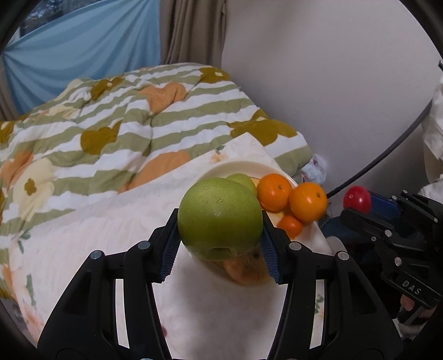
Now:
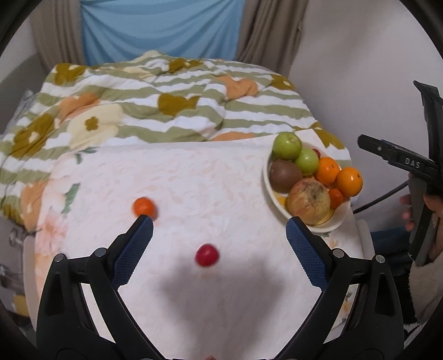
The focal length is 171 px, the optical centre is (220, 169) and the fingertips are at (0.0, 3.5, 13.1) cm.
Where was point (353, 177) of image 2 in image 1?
[312, 199]
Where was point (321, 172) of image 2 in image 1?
[264, 197]
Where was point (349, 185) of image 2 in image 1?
[307, 209]
